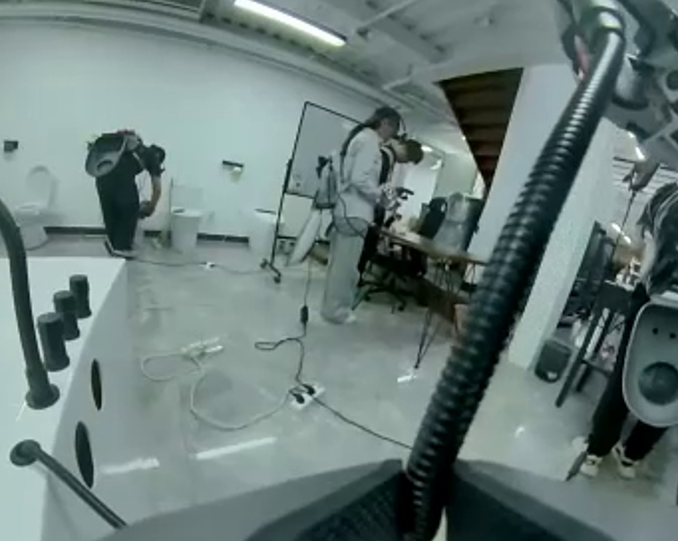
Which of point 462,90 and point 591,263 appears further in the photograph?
point 462,90

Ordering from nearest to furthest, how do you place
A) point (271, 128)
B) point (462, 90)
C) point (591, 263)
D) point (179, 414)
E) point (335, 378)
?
point (179, 414) → point (335, 378) → point (591, 263) → point (462, 90) → point (271, 128)

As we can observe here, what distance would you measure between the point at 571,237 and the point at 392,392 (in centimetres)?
151.3

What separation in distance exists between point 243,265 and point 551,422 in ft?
9.336

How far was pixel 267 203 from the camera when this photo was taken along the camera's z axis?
4001 millimetres

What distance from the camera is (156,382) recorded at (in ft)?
3.853

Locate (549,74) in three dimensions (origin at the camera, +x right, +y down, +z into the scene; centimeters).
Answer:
(164.4, -176.8, 194.9)

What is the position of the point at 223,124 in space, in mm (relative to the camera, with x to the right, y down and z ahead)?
(-1403, -1715, 3512)

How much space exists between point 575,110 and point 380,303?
2570 millimetres

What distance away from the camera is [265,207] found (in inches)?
157.78

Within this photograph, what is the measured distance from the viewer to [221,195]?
12.272 ft

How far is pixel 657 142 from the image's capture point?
137 mm

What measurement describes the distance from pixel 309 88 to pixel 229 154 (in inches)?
50.87

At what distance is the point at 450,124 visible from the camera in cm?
415.2

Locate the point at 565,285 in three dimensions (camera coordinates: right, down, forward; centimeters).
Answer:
(149.6, 6.2, 162.8)

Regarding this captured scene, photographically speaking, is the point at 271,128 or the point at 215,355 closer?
the point at 215,355

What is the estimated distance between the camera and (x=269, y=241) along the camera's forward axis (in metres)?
3.554

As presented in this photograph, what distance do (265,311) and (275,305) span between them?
13.7 centimetres

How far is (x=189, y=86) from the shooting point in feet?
10.597

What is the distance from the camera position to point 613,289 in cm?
111.8

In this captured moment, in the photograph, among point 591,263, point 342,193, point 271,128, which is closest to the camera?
point 342,193

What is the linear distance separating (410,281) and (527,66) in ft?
7.520

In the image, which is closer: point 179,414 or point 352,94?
point 179,414
